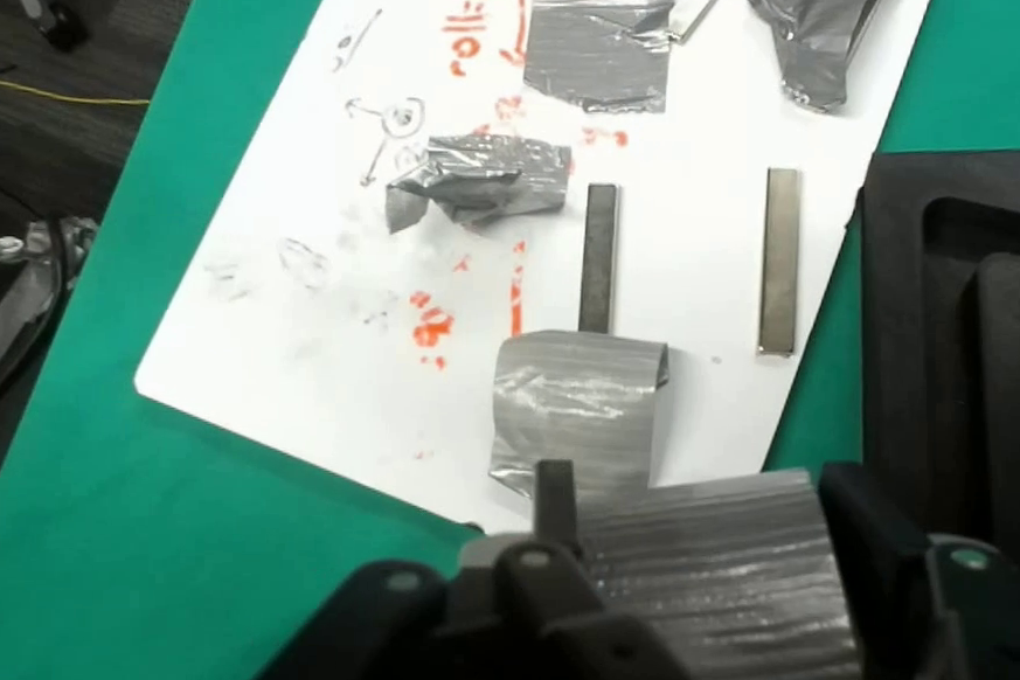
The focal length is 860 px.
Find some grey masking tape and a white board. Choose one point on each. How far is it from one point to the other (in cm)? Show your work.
Grey masking tape: pixel (601, 12), depth: about 28.9 cm
White board: pixel (335, 327), depth: about 28.1 cm
Offset across the image: about 13.8 cm
Depth offset = 28.9 - 28.1 = 0.8 cm
Total distance = sqrt(offset across the image^2 + depth offset^2) = sqrt(13.8^2 + 0.8^2) = 13.8 cm
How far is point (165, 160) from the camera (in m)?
0.318
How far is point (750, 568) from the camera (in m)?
0.143
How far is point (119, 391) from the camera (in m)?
0.297
